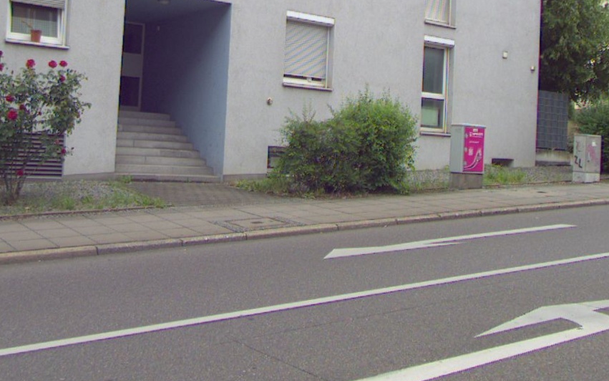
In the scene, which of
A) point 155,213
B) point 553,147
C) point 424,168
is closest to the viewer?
point 155,213

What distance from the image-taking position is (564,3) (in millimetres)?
21896

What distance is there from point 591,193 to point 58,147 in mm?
10309

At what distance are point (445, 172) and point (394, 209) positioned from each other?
416 centimetres

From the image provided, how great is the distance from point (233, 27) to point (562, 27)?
11.9 metres

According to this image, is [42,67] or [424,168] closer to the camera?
[42,67]

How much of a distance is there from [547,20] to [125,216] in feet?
54.0

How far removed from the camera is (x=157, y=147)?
587 inches

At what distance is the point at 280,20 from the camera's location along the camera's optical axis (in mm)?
15552

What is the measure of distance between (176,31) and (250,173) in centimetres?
390

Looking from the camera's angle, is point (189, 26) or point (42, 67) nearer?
point (42, 67)

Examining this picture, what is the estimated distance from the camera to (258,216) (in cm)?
1034

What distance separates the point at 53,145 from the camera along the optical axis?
1025 cm

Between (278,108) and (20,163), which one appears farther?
(278,108)

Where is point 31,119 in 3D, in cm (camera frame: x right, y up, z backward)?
(-490, 118, -1210)

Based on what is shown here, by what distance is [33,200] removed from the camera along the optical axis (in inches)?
405

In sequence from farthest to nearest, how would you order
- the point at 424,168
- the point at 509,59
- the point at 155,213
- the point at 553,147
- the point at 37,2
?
the point at 553,147, the point at 509,59, the point at 424,168, the point at 37,2, the point at 155,213

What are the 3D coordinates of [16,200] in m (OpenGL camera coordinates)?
(-4.30, -0.17, -10.09)

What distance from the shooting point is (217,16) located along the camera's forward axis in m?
14.8

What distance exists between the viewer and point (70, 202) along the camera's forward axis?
10445 millimetres

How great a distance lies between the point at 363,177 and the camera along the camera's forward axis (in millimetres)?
13893

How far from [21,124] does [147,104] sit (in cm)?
717

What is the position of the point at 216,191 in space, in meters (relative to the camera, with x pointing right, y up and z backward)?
(-1.57, -0.03, -12.40)
